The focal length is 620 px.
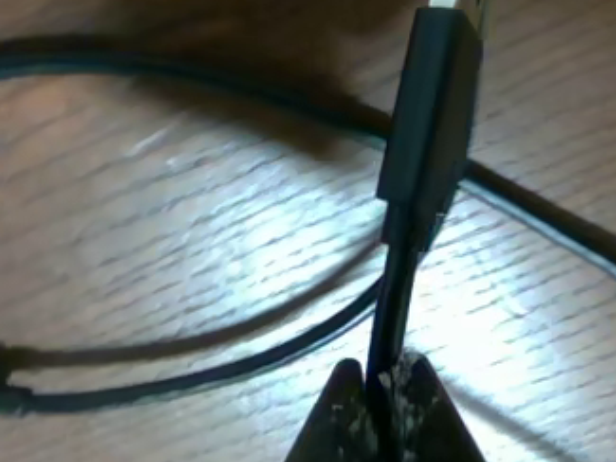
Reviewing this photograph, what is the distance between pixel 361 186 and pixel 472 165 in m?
0.023

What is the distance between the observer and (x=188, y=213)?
0.418 feet

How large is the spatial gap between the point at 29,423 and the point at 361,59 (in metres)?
0.115

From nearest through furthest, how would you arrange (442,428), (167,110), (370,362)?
(442,428)
(370,362)
(167,110)

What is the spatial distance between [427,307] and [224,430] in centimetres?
5.8

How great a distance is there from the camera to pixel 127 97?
0.117 meters

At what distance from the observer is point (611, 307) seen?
13.6 cm

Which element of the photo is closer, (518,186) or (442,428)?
(442,428)

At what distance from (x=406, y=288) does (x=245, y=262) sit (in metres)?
0.046

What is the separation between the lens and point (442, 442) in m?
0.068

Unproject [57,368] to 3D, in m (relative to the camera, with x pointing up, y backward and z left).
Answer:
(-0.031, -0.146, 0.055)

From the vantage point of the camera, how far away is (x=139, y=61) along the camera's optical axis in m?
0.113

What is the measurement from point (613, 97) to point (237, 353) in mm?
97

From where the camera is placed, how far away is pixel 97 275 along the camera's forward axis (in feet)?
0.442

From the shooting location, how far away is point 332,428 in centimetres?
7.2

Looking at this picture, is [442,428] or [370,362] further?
[370,362]

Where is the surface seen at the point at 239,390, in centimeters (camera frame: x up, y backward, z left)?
(-3.7, -14.8, 1.5)

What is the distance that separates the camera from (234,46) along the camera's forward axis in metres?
0.112

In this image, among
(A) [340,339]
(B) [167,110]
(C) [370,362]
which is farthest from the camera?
(A) [340,339]

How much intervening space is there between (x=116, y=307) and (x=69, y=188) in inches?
1.12

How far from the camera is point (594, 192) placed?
12.3 cm

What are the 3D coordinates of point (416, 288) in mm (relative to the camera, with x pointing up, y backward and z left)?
(-13, -135, -24)

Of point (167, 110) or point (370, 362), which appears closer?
point (370, 362)
